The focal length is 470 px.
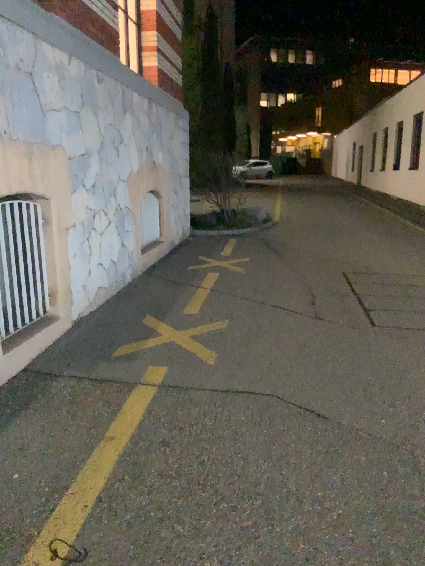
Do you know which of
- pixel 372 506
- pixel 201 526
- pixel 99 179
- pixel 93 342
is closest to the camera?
pixel 201 526

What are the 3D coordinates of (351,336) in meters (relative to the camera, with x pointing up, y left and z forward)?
(-0.51, -1.21, 4.03)

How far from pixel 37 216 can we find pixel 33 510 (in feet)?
7.27

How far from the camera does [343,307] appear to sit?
189 inches

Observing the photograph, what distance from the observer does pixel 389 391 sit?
309 centimetres

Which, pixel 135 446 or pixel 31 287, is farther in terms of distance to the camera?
pixel 31 287

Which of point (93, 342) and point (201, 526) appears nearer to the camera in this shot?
point (201, 526)

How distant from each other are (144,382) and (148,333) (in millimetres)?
871

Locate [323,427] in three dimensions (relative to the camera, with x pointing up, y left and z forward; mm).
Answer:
(-862, -641, 2697)

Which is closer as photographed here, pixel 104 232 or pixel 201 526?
pixel 201 526

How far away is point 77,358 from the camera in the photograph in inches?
139

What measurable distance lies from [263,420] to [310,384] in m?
0.56

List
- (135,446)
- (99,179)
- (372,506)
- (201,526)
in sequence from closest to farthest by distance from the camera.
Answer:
(201,526)
(372,506)
(135,446)
(99,179)

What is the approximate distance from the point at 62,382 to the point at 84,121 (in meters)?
2.39

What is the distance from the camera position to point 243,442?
2535 millimetres

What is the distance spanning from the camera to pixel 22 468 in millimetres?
2273

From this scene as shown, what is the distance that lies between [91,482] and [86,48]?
3.79 metres

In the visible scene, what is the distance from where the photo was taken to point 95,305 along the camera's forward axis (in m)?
4.67

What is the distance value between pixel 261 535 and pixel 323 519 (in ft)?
0.95

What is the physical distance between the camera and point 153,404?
9.52 ft

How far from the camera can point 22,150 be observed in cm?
325

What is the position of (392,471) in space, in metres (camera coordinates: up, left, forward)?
(-0.96, -0.89, 2.33)

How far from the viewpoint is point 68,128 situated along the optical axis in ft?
13.0
